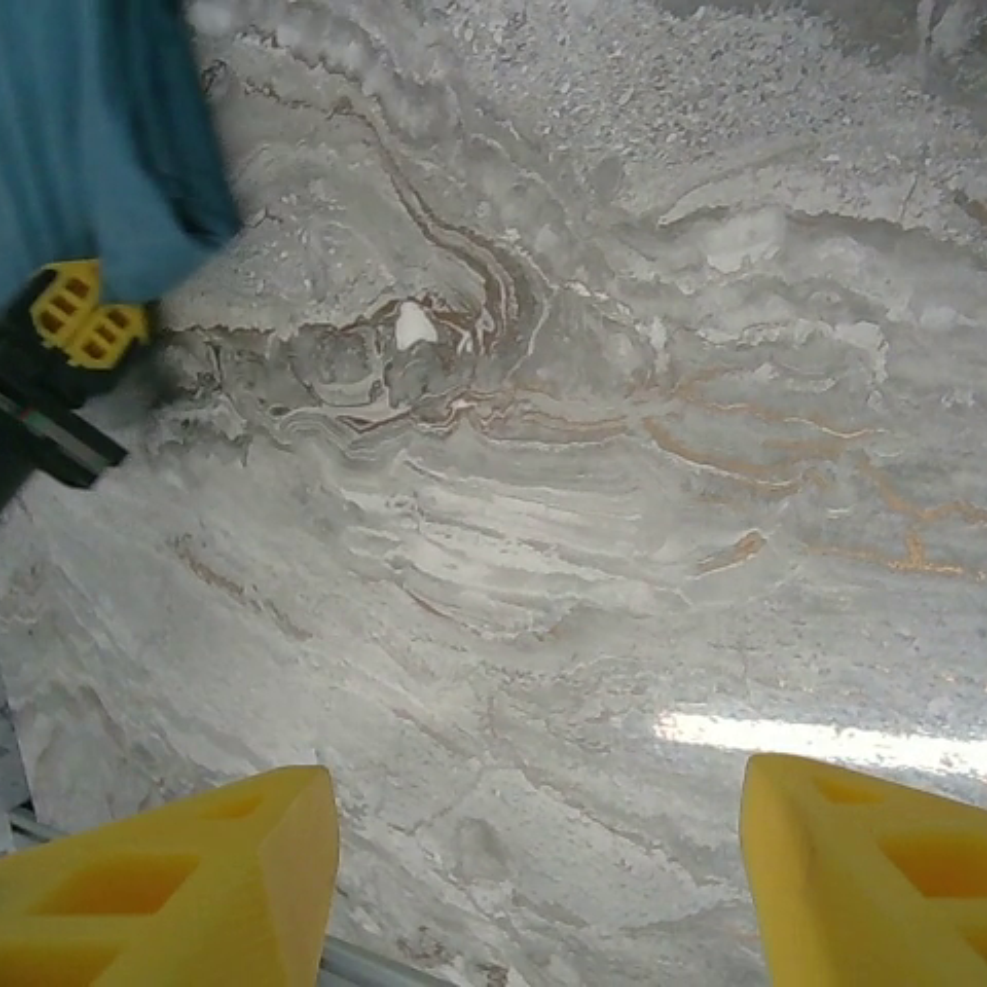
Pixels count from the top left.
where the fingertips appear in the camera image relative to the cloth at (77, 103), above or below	below
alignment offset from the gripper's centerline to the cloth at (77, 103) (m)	0.206 left and 0.079 up
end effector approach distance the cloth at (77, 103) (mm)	335
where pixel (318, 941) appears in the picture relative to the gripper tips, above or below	below
